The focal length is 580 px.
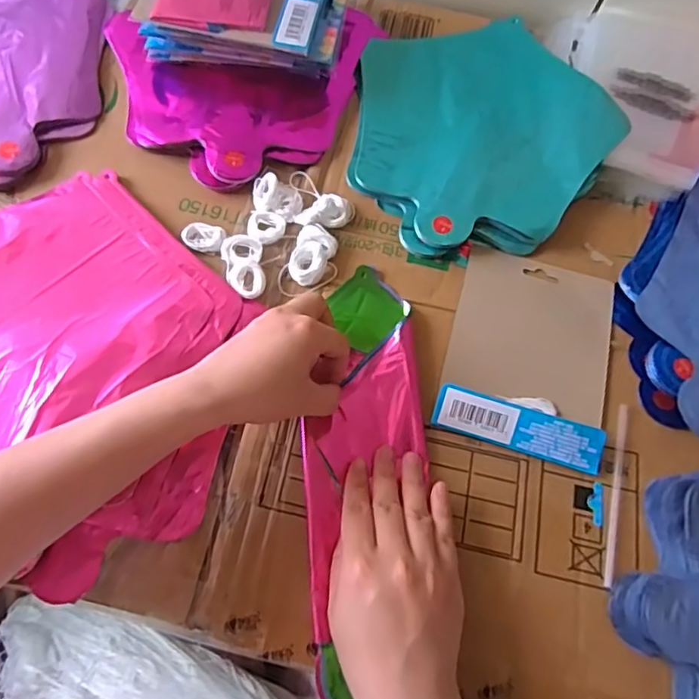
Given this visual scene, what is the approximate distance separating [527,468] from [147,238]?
1.053 ft

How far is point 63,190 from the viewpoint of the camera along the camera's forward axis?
1.452ft

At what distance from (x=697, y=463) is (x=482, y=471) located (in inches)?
5.89

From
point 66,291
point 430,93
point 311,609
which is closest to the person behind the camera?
point 311,609

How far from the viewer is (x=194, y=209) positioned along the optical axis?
0.45 meters

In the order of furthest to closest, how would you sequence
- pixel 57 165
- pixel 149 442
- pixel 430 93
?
pixel 430 93, pixel 57 165, pixel 149 442

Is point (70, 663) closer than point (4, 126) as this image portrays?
No

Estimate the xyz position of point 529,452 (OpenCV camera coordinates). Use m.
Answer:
(0.122, 0.068, 0.411)

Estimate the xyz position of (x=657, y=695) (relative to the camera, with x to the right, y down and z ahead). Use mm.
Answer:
(183, 205, 381)

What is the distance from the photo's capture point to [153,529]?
0.38m

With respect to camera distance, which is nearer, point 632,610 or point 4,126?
point 632,610

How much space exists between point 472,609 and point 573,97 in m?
0.43

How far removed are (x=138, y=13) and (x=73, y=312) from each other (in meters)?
0.26

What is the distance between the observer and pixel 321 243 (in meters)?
0.44

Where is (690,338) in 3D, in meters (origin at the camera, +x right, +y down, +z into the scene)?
(0.243, -0.010, 0.430)

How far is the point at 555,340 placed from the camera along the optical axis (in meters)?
0.45

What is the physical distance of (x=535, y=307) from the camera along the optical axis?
45.2 centimetres

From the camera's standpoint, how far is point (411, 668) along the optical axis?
1.068ft

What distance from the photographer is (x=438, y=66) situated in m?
0.52

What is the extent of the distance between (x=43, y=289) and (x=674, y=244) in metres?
0.49

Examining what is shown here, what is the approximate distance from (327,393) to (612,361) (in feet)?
0.72

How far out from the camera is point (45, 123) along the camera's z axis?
45.6 cm

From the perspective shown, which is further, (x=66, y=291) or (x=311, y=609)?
(x=66, y=291)
